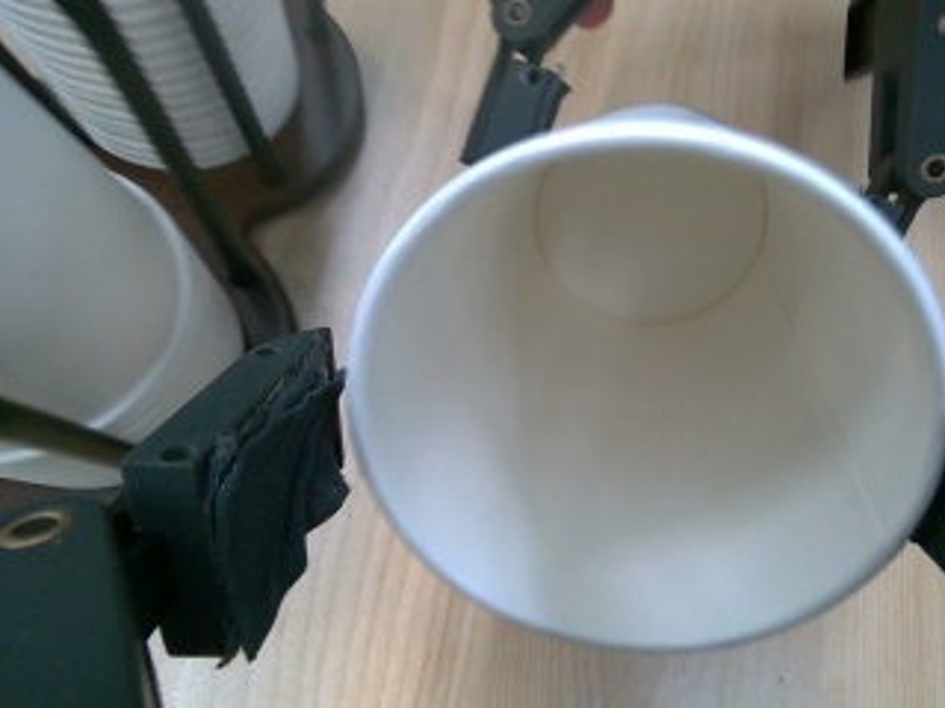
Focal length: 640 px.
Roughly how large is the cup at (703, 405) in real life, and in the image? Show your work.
True size ≈ 7.1 cm
Opposite edges: (373, 278), (930, 492)
Apparent size = √((930 − 373)² + (492 − 278)²) = 597 px
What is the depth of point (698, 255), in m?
0.123
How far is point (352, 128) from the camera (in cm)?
23.4
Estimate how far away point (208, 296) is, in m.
0.170
